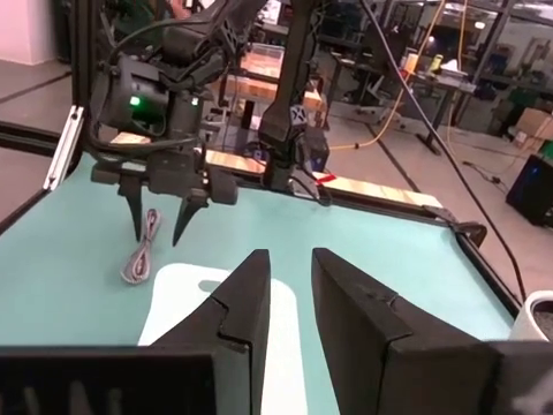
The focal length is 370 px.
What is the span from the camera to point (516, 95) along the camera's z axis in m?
4.525

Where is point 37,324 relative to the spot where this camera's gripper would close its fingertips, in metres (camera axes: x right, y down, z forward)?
(-0.248, 0.100, 0.257)

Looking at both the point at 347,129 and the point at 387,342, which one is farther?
the point at 347,129

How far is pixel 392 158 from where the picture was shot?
3.492m

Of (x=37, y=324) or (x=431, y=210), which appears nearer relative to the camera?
(x=37, y=324)

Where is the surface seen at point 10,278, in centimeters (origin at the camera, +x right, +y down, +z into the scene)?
(-29.9, 8.0, 40.7)

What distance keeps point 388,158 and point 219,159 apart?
9.591 ft

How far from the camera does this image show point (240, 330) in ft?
0.202

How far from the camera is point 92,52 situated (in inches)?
23.33

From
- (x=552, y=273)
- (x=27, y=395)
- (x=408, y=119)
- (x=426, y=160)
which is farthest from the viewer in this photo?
(x=408, y=119)

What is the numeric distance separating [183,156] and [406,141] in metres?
3.956

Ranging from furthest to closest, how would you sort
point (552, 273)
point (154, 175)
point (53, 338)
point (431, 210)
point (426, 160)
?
point (426, 160) → point (552, 273) → point (431, 210) → point (154, 175) → point (53, 338)

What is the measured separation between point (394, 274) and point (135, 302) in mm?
370

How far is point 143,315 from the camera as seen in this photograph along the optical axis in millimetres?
407

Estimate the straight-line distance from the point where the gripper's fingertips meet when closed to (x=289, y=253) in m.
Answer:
0.453

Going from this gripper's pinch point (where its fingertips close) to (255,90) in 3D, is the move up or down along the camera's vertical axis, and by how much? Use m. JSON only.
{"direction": "up", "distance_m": 0.505}

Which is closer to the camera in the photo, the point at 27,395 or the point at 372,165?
the point at 27,395

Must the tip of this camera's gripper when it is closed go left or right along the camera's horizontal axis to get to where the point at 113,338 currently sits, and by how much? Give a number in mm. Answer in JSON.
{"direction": "left", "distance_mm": 173}

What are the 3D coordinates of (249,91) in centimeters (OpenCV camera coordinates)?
(-11.4, -48.3, 155.0)

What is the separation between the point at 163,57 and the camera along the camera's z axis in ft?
1.354

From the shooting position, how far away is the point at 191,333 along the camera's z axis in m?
0.060

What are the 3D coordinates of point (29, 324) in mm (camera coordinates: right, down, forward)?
(-249, 118, 364)

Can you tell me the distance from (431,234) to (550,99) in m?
4.975

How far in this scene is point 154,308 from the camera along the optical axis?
0.353 meters

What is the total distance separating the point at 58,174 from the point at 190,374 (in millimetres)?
658

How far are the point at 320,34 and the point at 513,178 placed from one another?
149.23 inches

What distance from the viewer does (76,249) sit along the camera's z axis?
0.468 m
